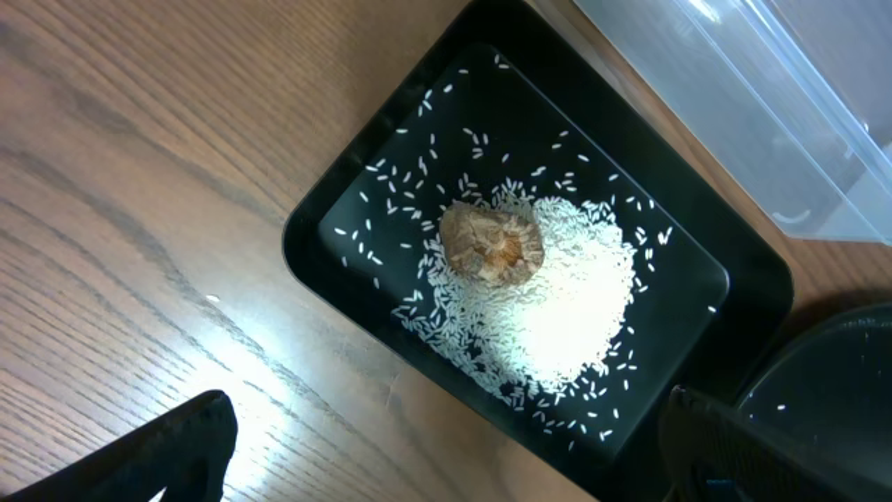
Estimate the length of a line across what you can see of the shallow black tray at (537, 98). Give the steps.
Real size ~ 28.1 cm
Edge pixels: (377, 115), (734, 393)
Size in the image = sqrt((734 - 377)**2 + (393 - 115)**2) = 452 px
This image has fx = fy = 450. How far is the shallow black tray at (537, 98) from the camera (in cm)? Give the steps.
Distance = focal length * real size / size in the image = 450 * 28.1 / 452 = 28.0 cm
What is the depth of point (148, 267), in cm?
24.1
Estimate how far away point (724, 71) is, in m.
0.250
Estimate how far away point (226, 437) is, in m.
0.092
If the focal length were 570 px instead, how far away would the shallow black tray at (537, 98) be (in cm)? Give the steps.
Distance = focal length * real size / size in the image = 570 * 28.1 / 452 = 35.4 cm
